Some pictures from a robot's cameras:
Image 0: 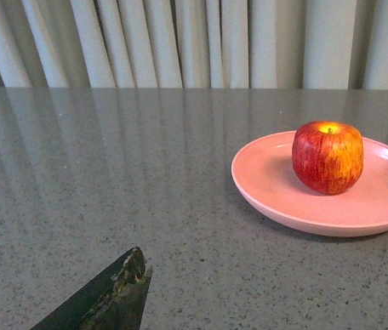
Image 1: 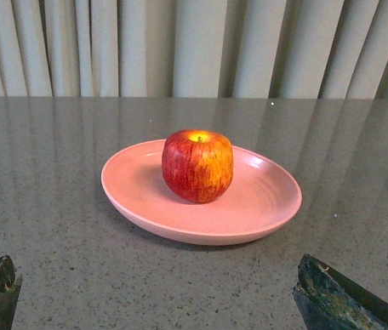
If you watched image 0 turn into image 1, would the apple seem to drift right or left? left
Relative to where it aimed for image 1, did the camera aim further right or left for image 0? left
